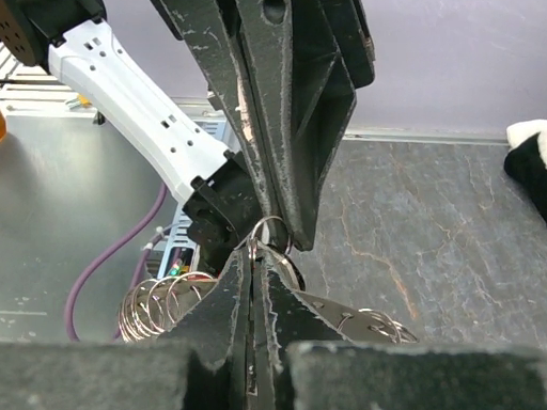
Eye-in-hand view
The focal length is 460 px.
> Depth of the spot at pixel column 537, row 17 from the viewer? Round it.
24 inches
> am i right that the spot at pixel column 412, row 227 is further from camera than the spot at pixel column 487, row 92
no
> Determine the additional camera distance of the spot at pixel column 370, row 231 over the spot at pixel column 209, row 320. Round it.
20 inches
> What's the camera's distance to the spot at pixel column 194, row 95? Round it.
30 inches
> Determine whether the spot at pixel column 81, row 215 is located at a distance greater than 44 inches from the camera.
no
